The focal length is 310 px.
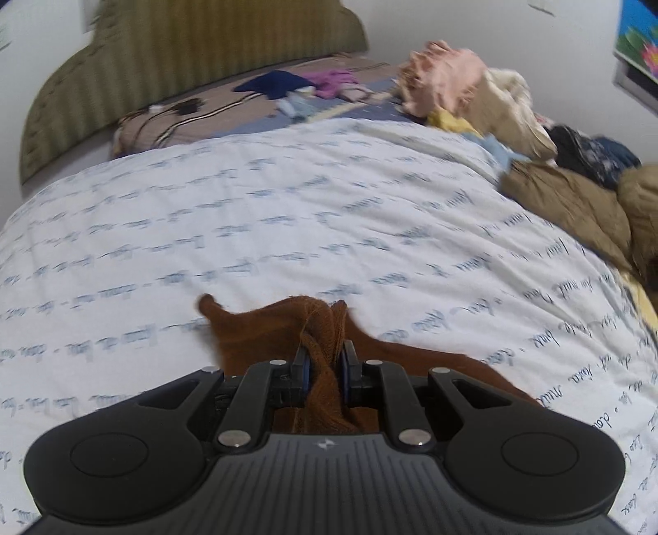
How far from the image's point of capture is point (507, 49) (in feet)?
3.984

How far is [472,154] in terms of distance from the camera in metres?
0.493

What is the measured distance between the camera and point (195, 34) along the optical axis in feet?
2.747

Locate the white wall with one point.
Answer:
(493, 20)

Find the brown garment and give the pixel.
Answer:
(263, 333)

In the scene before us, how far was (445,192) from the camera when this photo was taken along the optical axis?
0.423m

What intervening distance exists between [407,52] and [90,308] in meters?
2.178

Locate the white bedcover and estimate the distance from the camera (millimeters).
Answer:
[287,214], 396 millimeters

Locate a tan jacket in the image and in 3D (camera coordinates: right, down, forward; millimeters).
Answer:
[571,202], at (412, -119, 379)

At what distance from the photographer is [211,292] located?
311 mm

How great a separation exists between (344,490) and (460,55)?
1.124 m

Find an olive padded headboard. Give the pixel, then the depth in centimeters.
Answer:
(185, 61), 88.6 centimeters

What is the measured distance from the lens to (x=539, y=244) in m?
0.346

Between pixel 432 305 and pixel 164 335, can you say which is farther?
pixel 432 305

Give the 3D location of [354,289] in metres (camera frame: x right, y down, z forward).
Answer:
(0.032, 0.017, 0.322)

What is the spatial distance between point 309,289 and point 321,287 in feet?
0.040

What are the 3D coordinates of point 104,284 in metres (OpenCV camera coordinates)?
(-0.265, 0.013, 0.302)

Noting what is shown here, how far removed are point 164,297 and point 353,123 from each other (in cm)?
47.3

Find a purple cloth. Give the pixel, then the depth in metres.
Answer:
(335, 80), 0.911 metres

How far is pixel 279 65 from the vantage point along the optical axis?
126.9cm

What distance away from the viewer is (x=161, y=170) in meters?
0.441

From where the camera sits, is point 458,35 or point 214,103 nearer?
point 214,103

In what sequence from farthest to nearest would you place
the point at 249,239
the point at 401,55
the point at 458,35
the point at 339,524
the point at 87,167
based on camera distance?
the point at 401,55 > the point at 458,35 > the point at 87,167 > the point at 249,239 > the point at 339,524
